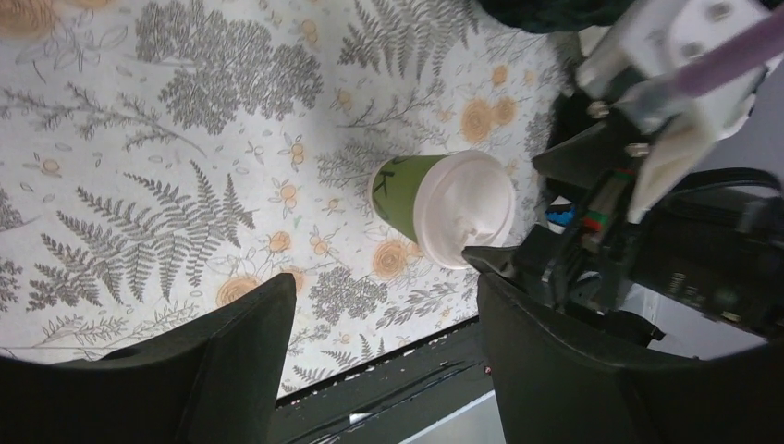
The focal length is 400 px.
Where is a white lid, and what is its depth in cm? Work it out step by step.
Location: (464, 205)
Endpoints: (464, 152), (464, 267)
Size in the image = 267 - 152 = 115 px
True size ≈ 8.5 cm
Depth = focal length · true size / size in the image = 400 · 8.5 / 115 = 29.6 cm
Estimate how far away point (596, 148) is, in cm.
24.2
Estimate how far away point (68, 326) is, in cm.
28.0
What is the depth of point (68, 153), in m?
0.257
